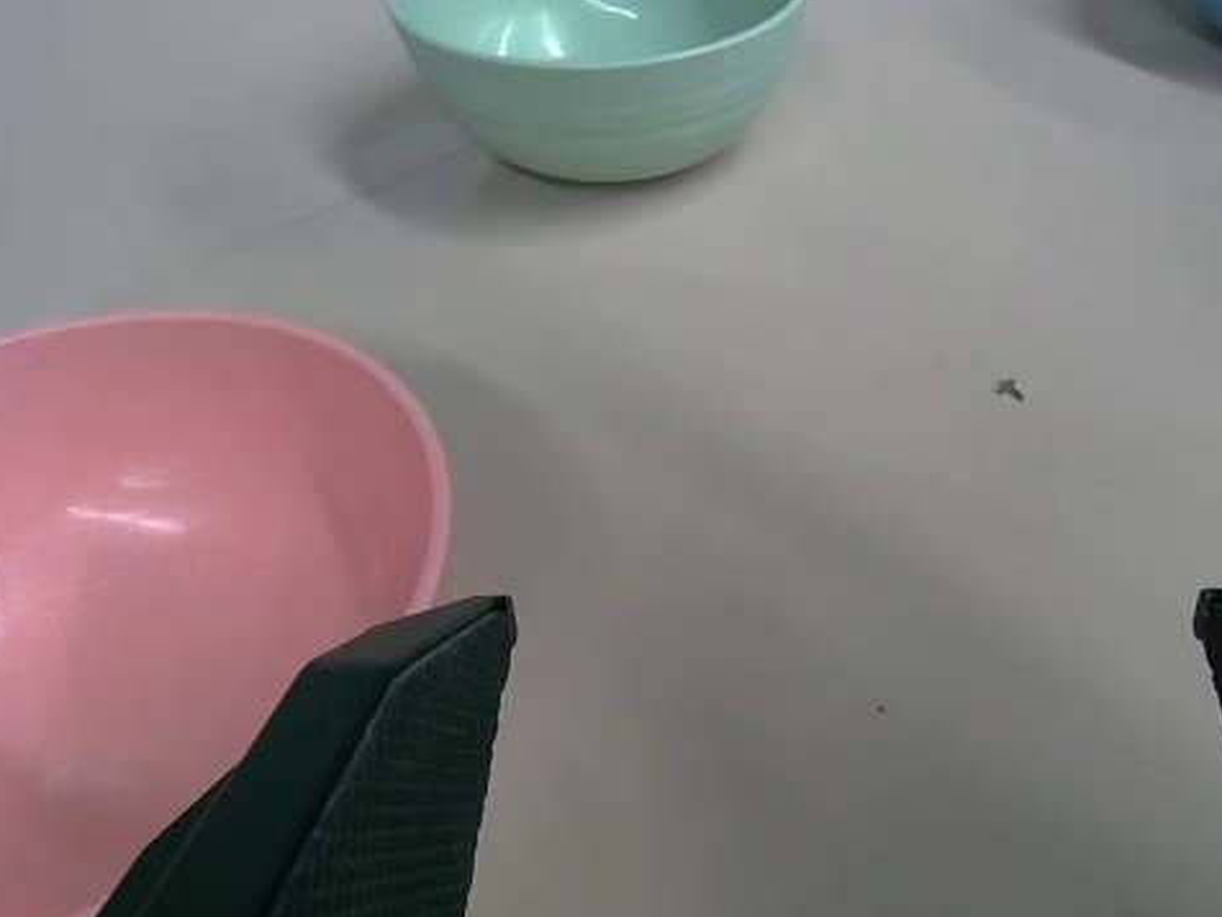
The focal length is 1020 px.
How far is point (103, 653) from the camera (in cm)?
20.7
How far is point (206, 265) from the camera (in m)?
0.304
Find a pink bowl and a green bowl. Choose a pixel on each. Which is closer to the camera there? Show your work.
Pink bowl: at (191, 497), depth ≈ 22.3 cm
Green bowl: at (540, 21), depth ≈ 35.5 cm
Comparison: 22.3 < 35.5
Answer: pink bowl
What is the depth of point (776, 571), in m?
0.228
